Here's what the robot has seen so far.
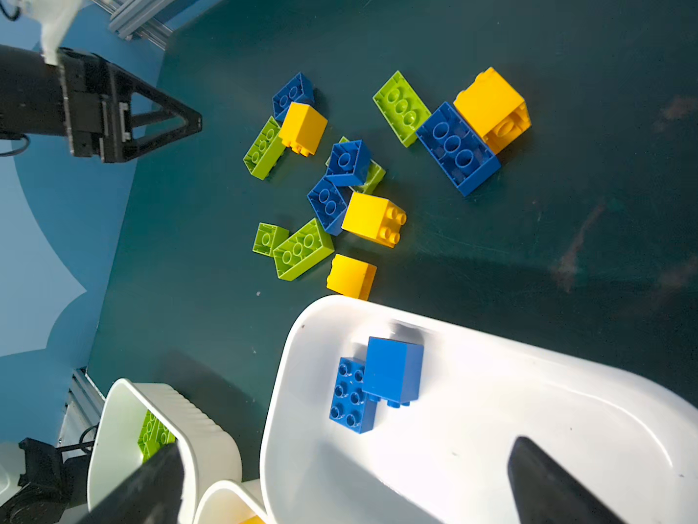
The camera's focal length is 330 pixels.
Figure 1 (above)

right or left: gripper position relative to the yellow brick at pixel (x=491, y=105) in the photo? left
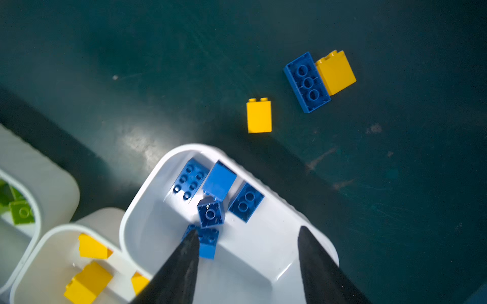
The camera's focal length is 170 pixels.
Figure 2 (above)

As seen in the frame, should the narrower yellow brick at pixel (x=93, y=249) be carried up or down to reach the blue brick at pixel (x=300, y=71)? up
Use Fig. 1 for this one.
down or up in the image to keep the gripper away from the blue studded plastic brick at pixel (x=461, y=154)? down
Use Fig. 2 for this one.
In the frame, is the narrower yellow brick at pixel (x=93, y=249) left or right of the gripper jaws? left
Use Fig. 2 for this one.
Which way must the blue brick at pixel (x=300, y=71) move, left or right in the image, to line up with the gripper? left
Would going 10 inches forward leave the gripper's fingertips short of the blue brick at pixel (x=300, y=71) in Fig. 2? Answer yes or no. No
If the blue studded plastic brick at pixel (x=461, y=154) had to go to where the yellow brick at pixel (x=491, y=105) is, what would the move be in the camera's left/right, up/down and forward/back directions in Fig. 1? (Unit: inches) right: 0.6, then up: 1.0, then back: 0.7
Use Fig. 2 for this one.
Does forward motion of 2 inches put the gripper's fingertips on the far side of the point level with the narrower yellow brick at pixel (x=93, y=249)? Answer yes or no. No
